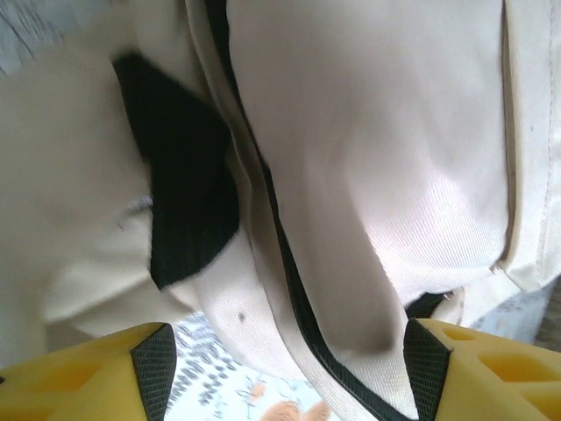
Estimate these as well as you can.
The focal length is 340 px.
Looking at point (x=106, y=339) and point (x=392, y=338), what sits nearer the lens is point (x=106, y=339).
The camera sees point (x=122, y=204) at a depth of 5.3 inches.
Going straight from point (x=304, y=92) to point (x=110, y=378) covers 3.7 inches.
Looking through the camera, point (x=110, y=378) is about 2.5 inches away.
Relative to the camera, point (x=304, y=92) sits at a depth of 4.3 inches.
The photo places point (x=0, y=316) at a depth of 4.7 inches.
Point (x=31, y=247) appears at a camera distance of 4.7 inches.
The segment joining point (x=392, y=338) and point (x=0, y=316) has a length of 5.2 inches.
